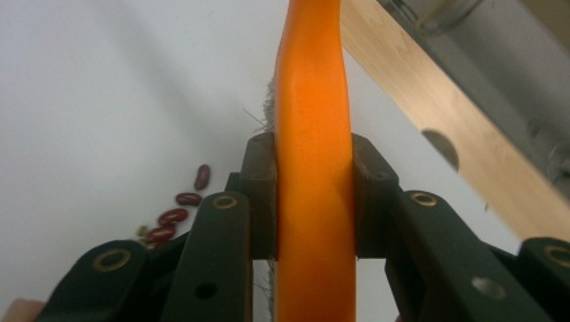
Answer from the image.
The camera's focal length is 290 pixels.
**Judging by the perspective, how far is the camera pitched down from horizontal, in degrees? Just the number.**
64

